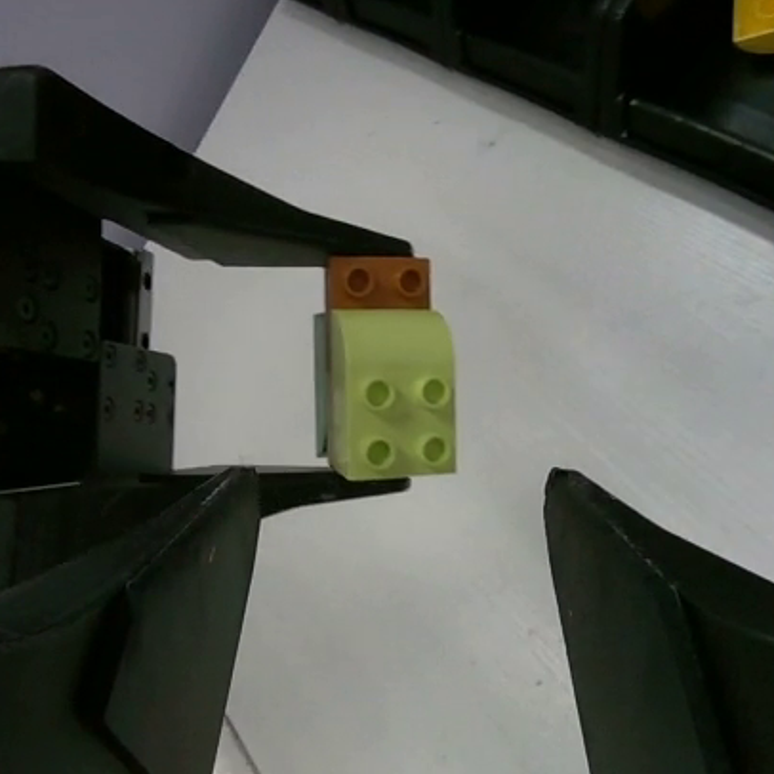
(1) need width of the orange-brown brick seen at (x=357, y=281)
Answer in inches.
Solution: Roughly 0.6 inches.
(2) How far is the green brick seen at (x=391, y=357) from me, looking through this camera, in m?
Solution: Roughly 0.207 meters.
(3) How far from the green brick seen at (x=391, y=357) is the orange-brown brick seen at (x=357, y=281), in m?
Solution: Roughly 0.029 meters.
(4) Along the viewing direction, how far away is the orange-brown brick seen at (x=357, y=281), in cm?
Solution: Roughly 22.1 centimeters.
